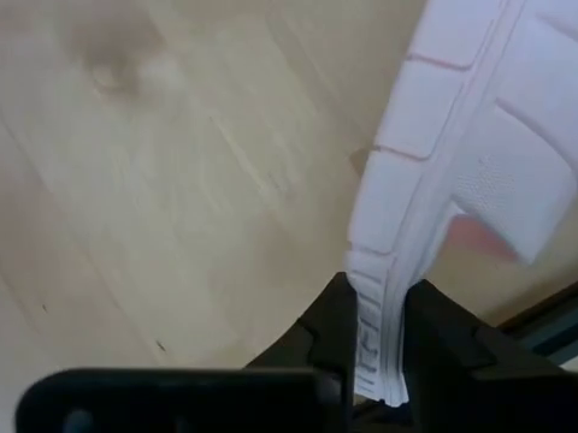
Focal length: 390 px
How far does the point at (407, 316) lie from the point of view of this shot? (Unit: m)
About 0.073 m.

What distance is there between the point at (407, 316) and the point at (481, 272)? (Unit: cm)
About 13.1 cm.

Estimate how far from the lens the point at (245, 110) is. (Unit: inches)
About 7.7 in.

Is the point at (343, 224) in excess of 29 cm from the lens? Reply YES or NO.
NO.

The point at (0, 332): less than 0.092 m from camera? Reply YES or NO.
NO.

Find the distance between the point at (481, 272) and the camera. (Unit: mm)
About 182 mm.

